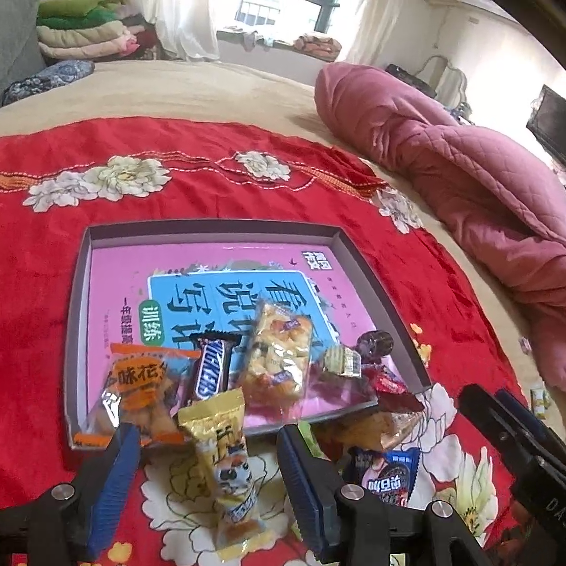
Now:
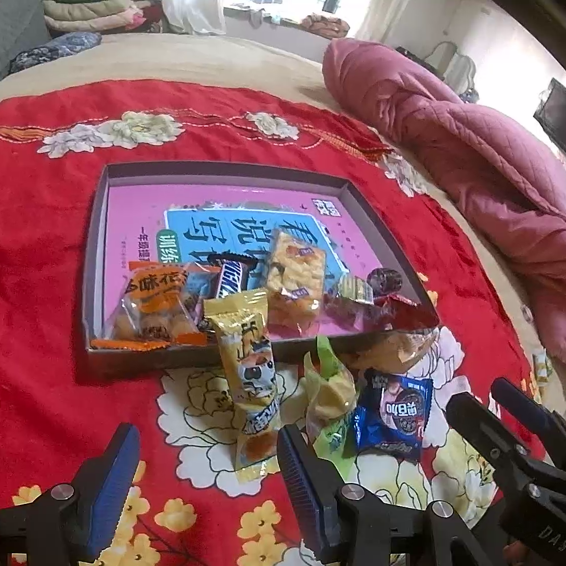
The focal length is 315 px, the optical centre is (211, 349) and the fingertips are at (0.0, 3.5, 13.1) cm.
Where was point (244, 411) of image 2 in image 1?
[222, 505]
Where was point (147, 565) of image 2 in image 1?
out of view
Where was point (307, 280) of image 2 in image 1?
[291, 359]
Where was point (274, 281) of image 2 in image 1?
[256, 365]
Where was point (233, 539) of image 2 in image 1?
out of view
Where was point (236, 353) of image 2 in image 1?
[211, 457]
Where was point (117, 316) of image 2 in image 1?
[98, 411]
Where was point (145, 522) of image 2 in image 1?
out of view
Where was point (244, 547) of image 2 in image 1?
out of view
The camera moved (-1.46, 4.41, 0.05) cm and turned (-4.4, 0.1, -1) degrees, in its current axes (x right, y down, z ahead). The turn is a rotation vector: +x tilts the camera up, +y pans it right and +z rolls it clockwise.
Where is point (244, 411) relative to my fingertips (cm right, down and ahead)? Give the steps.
Same point in image 1: (222, 505)
Lens distortion: too large to triangulate
Estimated depth ~ 17.7 cm
Right of the camera = (x - centre x) * depth / focal length = (244 - 211) * 17.7 / 315 = 1.9 cm
Down from the camera = (y - centre y) * depth / focal length = (411 - 349) * 17.7 / 315 = 3.5 cm
Offset = (right, down, depth) - fingertips = (1.9, 3.5, 17.7) - (0.0, 3.5, 13.1) = (1.9, 0.0, 4.6) cm
If I closed now, would that point be between the fingertips? no
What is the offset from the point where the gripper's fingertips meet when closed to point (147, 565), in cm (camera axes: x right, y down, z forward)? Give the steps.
Same point in image 1: out of view, so can't triangulate
Estimated depth ~ 14.2 cm
Right of the camera ~ -3.6 cm
Down from the camera ~ 12.0 cm
Offset = (right, down, depth) - fingertips = (-3.6, 12.0, 14.2) - (0.0, 3.5, 13.1) = (-3.6, 8.5, 1.1) cm
If I closed now, would that point be between the fingertips? no
